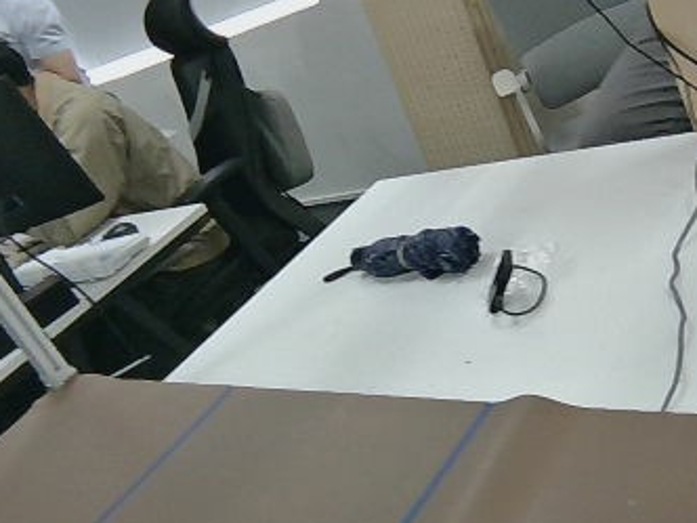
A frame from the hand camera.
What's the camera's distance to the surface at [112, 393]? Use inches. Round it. 53 in from the camera.
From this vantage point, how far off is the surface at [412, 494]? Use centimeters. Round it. Maybe 83 cm.
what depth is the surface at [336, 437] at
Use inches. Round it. The surface at [336, 437] sits about 38 in away.
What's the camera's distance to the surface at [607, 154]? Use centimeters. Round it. Maybe 147 cm.
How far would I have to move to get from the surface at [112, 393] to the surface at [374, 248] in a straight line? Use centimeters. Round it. 43 cm
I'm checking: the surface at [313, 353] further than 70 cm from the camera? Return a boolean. true
